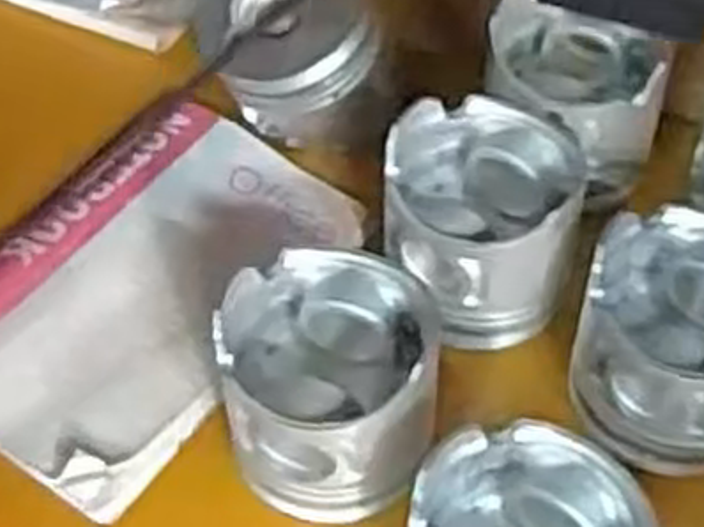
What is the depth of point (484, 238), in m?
0.579
